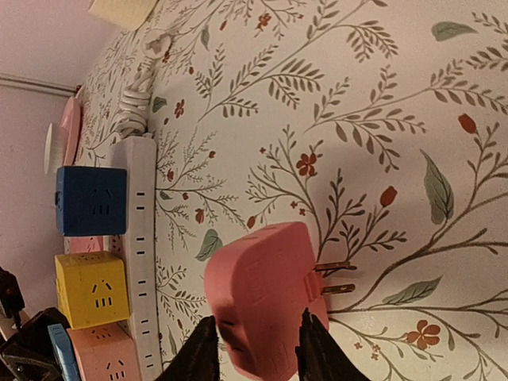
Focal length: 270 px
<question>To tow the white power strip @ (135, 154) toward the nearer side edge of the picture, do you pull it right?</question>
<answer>No.</answer>
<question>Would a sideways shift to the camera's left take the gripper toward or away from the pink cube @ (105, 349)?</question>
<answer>Toward.</answer>
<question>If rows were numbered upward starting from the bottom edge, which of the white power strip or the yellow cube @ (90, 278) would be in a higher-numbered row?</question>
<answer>The white power strip.</answer>
